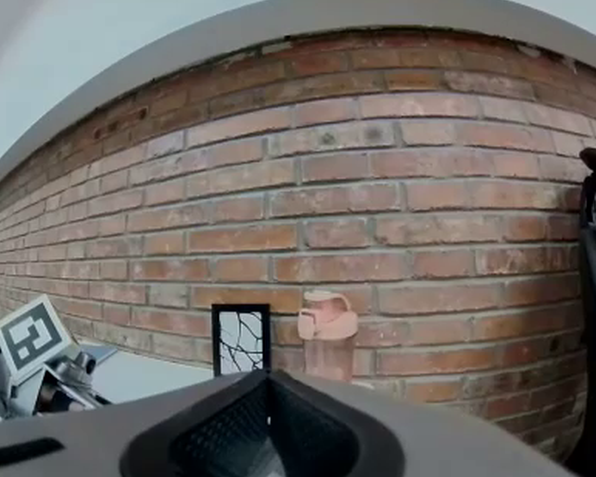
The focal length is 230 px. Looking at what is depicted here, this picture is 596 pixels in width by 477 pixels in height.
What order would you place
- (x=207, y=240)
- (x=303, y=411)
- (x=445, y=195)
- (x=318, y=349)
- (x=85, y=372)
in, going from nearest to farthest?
(x=303, y=411)
(x=85, y=372)
(x=318, y=349)
(x=445, y=195)
(x=207, y=240)

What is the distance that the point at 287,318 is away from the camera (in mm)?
408

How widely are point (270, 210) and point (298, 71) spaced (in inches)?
11.63

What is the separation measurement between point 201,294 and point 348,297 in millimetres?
285

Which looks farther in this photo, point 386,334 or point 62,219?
point 62,219

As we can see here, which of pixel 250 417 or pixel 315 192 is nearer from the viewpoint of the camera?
pixel 250 417

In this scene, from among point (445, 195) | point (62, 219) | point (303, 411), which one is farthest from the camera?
point (62, 219)

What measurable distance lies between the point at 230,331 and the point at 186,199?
0.285 m

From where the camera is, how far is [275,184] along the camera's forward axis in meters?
0.425

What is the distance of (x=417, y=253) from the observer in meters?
0.381

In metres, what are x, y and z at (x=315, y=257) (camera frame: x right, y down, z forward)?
(0.031, 0.032, 0.406)

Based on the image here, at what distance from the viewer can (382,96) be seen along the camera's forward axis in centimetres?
40.2

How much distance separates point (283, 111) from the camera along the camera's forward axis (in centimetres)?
43.0

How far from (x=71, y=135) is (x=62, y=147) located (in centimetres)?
6.5

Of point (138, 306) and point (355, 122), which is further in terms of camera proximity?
point (138, 306)

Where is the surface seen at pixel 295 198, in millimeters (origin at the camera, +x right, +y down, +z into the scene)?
(-4, -72, 418)

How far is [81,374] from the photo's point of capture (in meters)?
0.148

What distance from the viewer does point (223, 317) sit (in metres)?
0.401

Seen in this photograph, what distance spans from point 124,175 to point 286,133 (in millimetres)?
419

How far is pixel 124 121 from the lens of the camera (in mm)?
498

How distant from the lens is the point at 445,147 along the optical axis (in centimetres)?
38.1

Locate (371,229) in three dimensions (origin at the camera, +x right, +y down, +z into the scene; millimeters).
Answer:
(125, -16, 395)

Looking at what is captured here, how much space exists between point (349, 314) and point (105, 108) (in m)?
0.838
